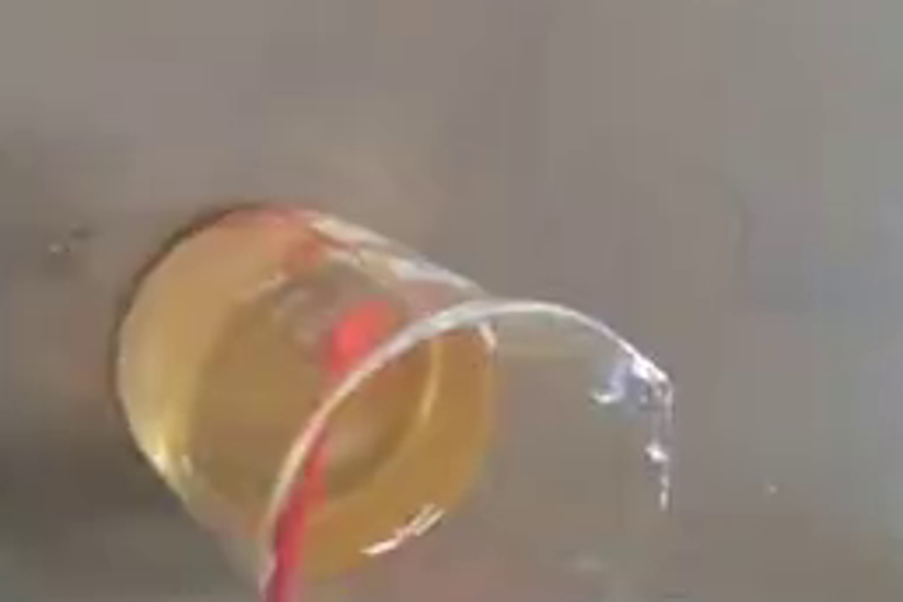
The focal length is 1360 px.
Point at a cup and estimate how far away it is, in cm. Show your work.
Location: (425, 456)
Endpoints: (120, 383), (633, 582)
Span in pixels = sqrt((633 - 120)^2 + (582 - 383)^2) = 550 px
True span: about 11.1 cm
Distance from the camera = focal length * true span / span in pixels = 1360 * 11.1 / 550 = 27.4 cm
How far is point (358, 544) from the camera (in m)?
0.276
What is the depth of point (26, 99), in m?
0.272
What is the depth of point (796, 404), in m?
0.385
